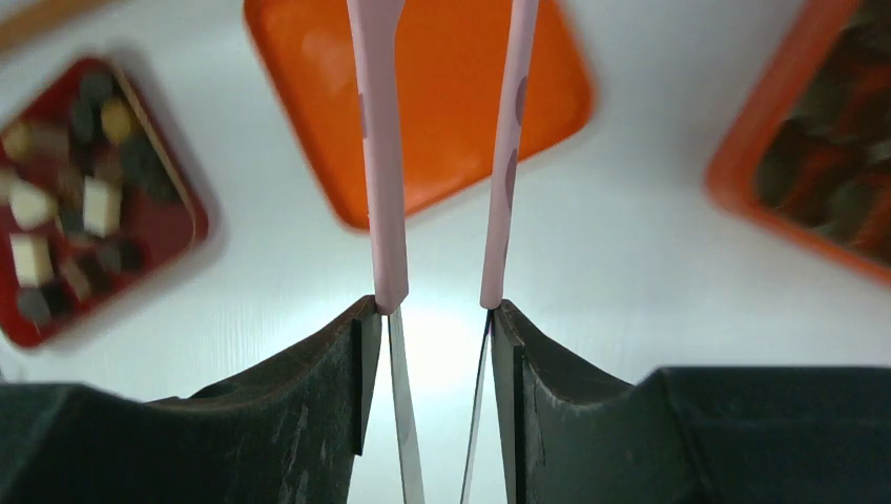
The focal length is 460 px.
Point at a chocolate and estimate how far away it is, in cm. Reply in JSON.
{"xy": [41, 301], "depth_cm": 37.8}
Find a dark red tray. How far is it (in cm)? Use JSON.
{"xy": [168, 226], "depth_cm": 35.5}
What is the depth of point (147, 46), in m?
0.337
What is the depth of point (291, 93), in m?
0.316
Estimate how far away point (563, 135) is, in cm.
27.7
